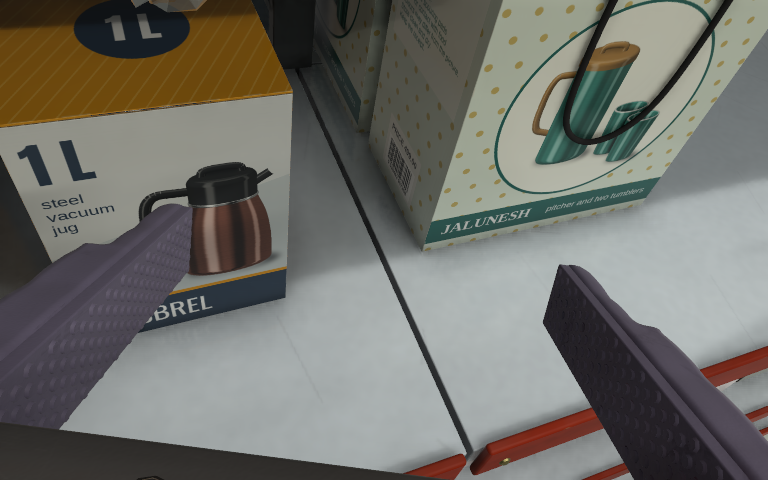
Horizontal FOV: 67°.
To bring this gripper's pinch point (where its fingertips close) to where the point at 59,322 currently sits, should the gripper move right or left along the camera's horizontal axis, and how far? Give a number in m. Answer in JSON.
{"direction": "left", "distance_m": 0.062}

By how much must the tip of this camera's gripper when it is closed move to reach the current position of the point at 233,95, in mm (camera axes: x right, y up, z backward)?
(-78, 88, -110)

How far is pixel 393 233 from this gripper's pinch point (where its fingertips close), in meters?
0.346

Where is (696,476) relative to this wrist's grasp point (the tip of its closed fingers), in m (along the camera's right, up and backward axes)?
(0.066, -0.038, 0.092)

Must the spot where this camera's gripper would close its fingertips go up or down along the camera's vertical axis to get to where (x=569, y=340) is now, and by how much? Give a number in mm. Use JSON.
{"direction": "down", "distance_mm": 23}

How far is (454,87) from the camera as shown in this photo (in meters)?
0.428

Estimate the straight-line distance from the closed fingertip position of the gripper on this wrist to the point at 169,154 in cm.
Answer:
17.9

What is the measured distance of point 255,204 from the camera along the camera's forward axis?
1.275 feet

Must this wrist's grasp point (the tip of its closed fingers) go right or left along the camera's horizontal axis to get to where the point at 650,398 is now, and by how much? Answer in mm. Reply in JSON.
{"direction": "right", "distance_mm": 66}

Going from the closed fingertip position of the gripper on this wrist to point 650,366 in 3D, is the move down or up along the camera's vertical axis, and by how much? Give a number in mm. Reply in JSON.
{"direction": "down", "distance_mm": 21}

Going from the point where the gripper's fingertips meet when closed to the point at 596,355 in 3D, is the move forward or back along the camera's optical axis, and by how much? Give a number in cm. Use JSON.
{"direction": "back", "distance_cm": 4.1}

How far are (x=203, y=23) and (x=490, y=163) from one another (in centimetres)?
24.1

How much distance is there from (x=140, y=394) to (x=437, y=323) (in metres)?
0.237

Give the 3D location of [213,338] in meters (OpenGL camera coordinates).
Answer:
(-0.134, -0.077, -0.458)

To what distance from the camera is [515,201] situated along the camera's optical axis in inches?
21.03

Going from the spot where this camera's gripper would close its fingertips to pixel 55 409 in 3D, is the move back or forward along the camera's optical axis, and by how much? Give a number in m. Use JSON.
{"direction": "back", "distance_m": 0.088}

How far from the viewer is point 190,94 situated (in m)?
0.313

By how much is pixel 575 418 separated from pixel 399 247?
0.209 metres

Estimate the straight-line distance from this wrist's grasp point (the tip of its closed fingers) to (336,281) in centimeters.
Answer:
30.4

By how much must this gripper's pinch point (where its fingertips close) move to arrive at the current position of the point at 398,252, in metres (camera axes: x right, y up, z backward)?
(0.017, -0.002, -0.331)
